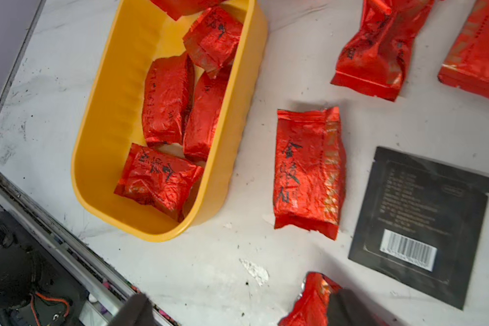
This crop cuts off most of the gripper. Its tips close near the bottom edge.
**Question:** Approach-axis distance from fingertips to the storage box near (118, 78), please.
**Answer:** Approx. 0.282 m

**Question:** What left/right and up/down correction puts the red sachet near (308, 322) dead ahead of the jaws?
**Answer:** Right 0.052 m, down 0.153 m

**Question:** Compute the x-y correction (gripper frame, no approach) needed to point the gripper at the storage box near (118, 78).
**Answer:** Left 0.134 m, down 0.035 m

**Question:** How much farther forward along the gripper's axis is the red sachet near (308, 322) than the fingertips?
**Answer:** Approx. 0.100 m

